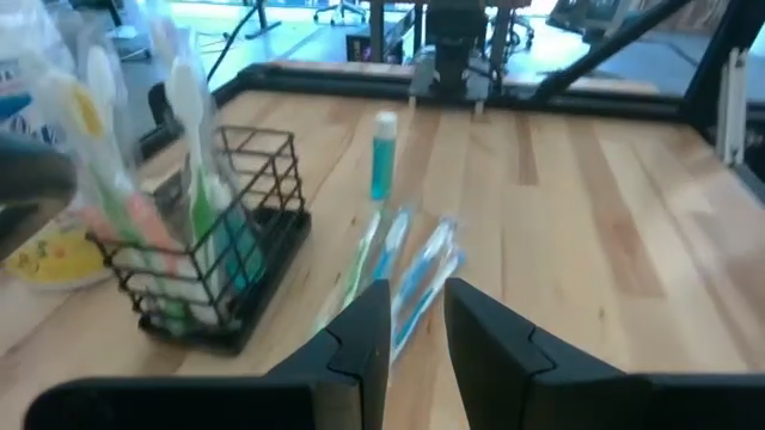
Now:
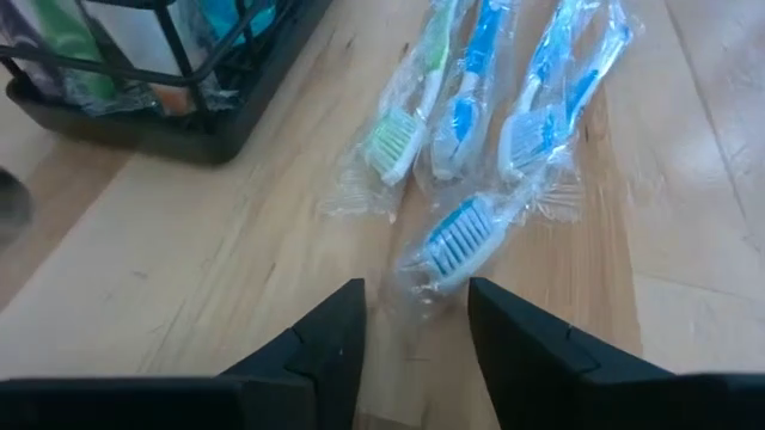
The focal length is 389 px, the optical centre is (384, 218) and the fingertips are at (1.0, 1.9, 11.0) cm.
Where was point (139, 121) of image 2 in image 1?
[195, 338]
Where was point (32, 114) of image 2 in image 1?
[146, 332]
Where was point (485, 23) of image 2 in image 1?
[381, 260]
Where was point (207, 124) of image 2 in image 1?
[227, 339]
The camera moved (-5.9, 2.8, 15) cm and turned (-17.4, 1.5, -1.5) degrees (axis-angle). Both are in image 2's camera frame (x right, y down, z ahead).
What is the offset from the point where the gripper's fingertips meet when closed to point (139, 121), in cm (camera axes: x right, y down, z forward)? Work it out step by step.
In image 1: (195, 338)
Lens distortion: small
Corrected for the turn = (195, 338) rotated by (17.4, -1.5, 1.5) degrees = (189, 212)
Parallax in y = 212 - 121 = 91 px
Pixels from centre = 212 - 218 = -6 px
Depth = (focal length * move down - pixels from centre * move ahead) / parallax = (389 * 2.8 - (-6) * 15) / 91 = (1089.2 - (-90)) / 91 = 1179.2 / 91 = 13.0 cm
Right of the camera = (x - centre x) * depth / focal length = (139 - 384) * 13.0 / 389 = -8.2 cm
Down from the camera = (y - centre y) * depth / focal length = (121 - 218) * 13.0 / 389 = -3.2 cm
Offset = (right, down, depth) - fingertips = (-8.2, -3.2, 13.0) - (1.0, 1.9, 11.0) = (-9.2, -5.1, 2.0) cm
If I closed now, would that point be between the fingertips? no
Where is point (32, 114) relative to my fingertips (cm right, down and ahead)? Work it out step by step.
In image 1: (146, 332)
Lens distortion: small
Corrected for the turn = (146, 332) rotated by (17.4, -1.5, 1.5) degrees = (140, 205)
Parallax in x = 140 - 32 = 108 px
Pixels from centre = 140 - 384 = -244 px
Depth = (focal length * move right - pixels from centre * move ahead) / parallax = (389 * (-5.9) - (-244) * 15) / 108 = (-2295.1 - (-3660)) / 108 = 1364.9 / 108 = 12.6 cm
Right of the camera ≈ -11.6 cm
Down from the camera ≈ -3.4 cm
Offset = (right, down, depth) - fingertips = (-11.6, -3.4, 12.6) - (1.0, 1.9, 11.0) = (-12.6, -5.3, 1.6) cm
If I closed now, would that point be between the fingertips? no
